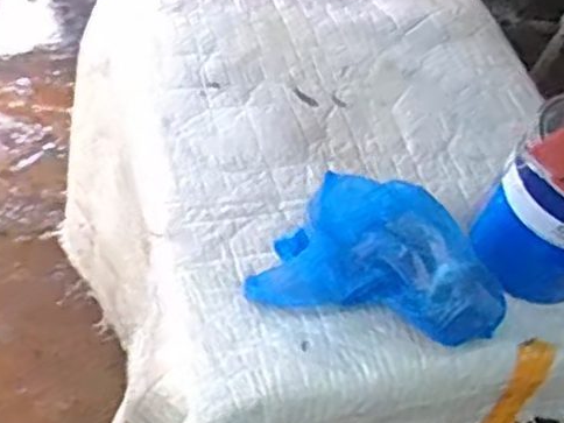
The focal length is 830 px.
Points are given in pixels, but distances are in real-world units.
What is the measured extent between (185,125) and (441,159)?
13.78 inches

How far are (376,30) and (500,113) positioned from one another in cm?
23.0

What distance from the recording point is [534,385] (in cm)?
100.4

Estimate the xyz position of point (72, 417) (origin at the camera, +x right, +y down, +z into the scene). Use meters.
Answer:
(-0.401, 0.396, 1.608)

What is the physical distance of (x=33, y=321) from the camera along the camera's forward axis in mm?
1689

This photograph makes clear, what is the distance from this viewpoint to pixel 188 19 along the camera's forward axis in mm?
1223

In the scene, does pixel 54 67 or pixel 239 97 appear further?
pixel 54 67

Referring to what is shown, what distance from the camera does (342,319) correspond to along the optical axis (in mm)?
954

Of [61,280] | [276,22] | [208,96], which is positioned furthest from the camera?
[61,280]

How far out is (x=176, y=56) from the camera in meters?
1.17

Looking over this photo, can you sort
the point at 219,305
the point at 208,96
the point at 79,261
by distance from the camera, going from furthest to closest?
the point at 79,261 > the point at 208,96 > the point at 219,305

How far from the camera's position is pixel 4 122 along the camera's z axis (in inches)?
79.75

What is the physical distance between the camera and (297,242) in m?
0.95

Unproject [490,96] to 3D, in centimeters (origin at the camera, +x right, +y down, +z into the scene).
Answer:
(30.6, -16.9, 121.5)

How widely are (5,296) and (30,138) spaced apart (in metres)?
0.47

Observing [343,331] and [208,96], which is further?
[208,96]

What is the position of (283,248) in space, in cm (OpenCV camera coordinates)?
(0.2, 4.3, 96.2)

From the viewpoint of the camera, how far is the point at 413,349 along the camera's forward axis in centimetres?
94.6

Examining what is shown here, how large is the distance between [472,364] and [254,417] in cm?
26.2

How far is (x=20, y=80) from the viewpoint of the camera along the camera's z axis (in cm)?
213.5

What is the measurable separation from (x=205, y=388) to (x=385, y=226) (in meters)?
0.26

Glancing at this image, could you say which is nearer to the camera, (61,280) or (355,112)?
(355,112)

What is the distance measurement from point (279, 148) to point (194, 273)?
0.770 feet
